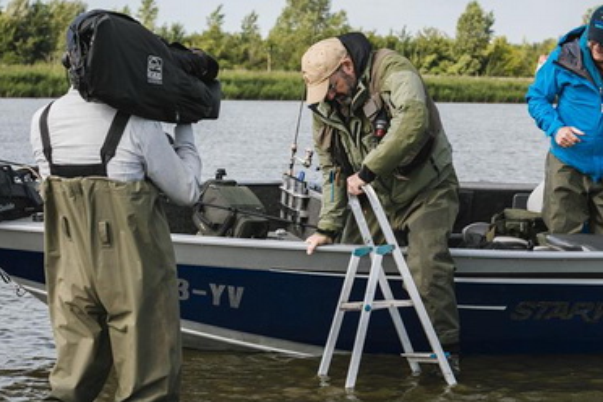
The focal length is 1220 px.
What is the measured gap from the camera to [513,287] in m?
6.47

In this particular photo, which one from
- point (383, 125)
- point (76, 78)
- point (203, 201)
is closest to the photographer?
point (76, 78)

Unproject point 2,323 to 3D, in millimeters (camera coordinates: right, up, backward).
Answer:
(-2033, -833, -8423)

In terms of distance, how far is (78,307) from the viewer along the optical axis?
480 cm

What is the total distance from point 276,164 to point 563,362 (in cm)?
1577

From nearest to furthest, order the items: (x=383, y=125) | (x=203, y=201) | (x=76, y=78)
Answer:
(x=76, y=78), (x=383, y=125), (x=203, y=201)

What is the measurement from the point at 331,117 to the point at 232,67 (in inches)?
2658

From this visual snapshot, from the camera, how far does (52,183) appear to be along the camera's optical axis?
4.75m

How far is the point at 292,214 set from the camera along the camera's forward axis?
290 inches

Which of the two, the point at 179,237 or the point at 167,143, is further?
the point at 179,237

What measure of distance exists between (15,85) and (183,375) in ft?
135

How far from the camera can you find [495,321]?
6685 mm

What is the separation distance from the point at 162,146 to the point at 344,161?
5.21 ft

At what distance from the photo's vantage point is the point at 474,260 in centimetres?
629

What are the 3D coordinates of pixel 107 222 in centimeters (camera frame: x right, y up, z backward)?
(-73, -8, -467)

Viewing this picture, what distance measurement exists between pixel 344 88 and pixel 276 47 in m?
70.0

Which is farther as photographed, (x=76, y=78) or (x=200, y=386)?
(x=200, y=386)

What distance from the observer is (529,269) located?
251 inches

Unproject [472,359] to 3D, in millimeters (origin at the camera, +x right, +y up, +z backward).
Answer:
(978, -905, -6924)

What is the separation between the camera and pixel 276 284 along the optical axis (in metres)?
6.43

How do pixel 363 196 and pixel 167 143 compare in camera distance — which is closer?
pixel 167 143

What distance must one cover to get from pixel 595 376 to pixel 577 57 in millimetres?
1773

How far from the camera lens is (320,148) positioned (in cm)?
622
